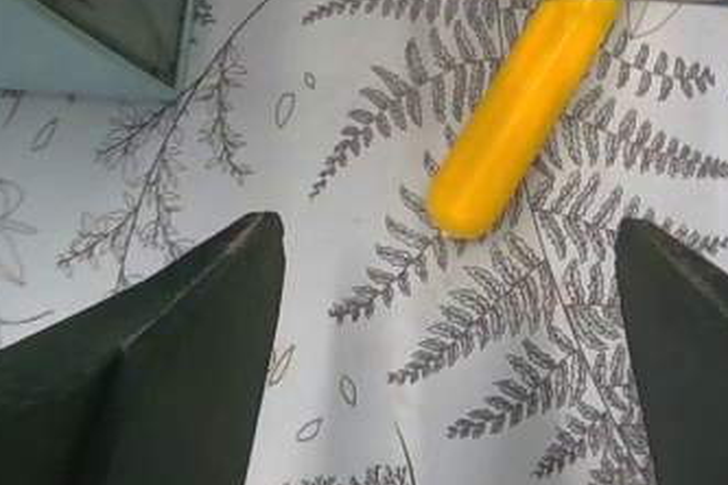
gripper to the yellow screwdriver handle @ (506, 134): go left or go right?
right
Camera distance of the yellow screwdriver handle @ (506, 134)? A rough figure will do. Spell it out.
nineteen centimetres
